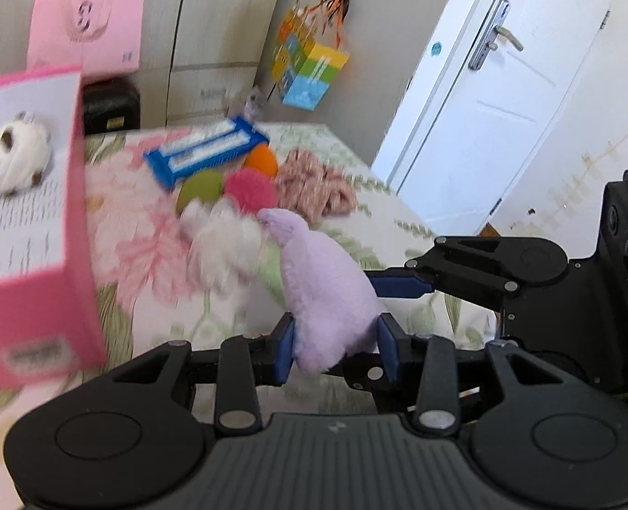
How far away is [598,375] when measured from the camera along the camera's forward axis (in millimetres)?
101

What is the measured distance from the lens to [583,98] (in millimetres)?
989

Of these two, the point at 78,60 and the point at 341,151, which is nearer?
the point at 341,151

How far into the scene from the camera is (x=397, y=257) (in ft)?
1.202

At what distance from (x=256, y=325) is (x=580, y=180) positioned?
1.526 m

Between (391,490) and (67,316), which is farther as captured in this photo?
(67,316)

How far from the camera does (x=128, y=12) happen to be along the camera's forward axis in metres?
0.596

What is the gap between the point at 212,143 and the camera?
0.351 m

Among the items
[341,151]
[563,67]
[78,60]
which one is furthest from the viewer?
[563,67]

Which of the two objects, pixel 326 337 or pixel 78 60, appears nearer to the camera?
pixel 326 337

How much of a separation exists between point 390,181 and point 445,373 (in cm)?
89.7

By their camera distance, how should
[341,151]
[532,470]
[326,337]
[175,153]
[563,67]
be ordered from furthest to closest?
[563,67]
[341,151]
[175,153]
[326,337]
[532,470]

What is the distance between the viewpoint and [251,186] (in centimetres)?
31.0

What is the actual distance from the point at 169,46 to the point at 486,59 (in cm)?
92.6

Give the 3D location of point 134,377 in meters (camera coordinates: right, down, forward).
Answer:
(-0.048, 0.033, 0.077)

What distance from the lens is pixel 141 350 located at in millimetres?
215

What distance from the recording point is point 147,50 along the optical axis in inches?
31.79

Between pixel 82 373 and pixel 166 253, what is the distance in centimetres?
12.9

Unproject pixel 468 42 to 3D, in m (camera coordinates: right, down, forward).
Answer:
(0.361, -0.507, 0.633)

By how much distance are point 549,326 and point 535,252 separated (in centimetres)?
5.6

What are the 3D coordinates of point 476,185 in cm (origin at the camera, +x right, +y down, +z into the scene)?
(62.6, -26.9, 119.5)

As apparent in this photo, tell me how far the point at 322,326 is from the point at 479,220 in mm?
1593

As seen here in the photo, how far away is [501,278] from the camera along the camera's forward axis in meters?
0.166
